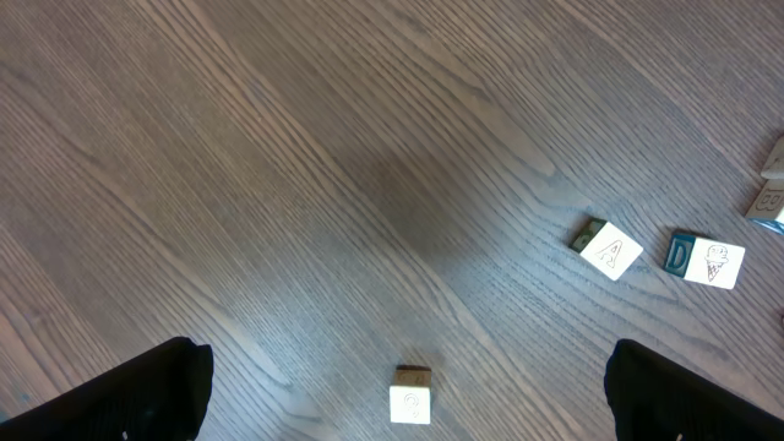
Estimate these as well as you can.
I need to center on the small pale cube at pixel [766, 212]. Shift left or right?
Answer:
Right
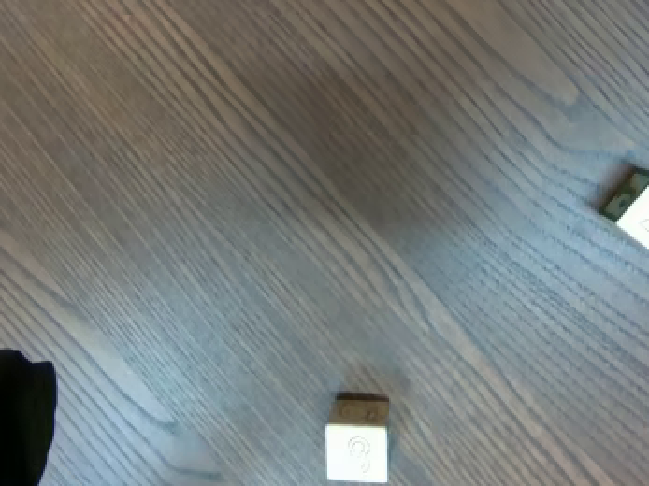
I need to center on the small pale cube at pixel [356, 430]. Shift left or right?
Answer:
Right
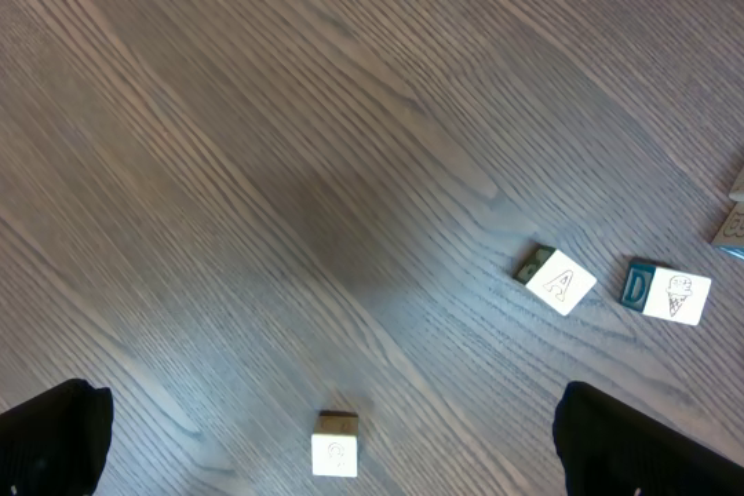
I need to center on the small pale cube at pixel [334, 438]. Shift left or right?
Answer:
Right
